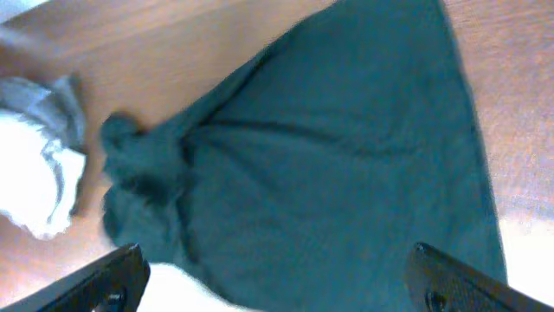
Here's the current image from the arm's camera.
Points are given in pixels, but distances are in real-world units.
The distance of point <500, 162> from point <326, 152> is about 16.1 cm.
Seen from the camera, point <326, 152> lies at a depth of 32.2 cm.
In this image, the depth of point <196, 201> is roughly 40.6 cm.
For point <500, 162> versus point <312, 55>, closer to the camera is point <500, 162>.
